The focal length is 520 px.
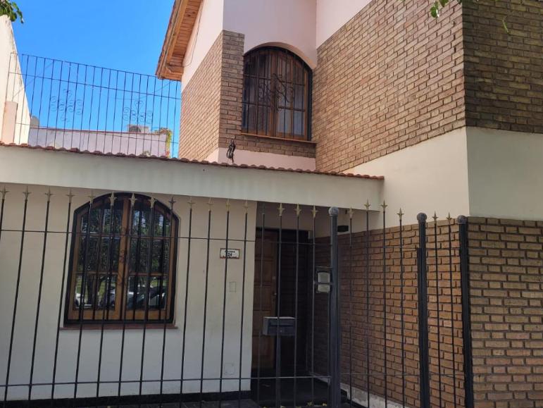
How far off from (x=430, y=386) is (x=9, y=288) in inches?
210

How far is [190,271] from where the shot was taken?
7.46 m

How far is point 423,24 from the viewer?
22.2 feet

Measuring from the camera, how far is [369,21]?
8.13 meters

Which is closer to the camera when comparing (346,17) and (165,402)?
(165,402)

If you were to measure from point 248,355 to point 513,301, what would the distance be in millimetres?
3683

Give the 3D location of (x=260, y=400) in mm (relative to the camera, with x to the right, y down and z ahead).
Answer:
(-160, 2777, 7462)

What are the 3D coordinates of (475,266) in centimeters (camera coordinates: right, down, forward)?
(220, 68, 567)

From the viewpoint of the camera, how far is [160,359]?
23.8 ft

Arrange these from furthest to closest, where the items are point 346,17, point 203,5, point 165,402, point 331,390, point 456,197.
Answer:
point 203,5 > point 346,17 > point 165,402 > point 456,197 > point 331,390

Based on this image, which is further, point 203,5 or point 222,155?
point 203,5

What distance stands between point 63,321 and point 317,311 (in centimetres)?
419

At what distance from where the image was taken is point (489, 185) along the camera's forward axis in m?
5.83

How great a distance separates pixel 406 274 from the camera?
6.64m

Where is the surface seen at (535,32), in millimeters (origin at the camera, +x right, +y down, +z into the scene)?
(3216, -2085, 6326)

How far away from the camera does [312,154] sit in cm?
973

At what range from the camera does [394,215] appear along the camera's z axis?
7.09m

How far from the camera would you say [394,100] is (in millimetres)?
7288

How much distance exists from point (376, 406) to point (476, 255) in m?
2.67

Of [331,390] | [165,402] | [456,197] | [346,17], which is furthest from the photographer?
[346,17]

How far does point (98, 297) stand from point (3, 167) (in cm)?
229

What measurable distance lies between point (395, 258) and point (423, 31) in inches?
118

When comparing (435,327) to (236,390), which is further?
(236,390)
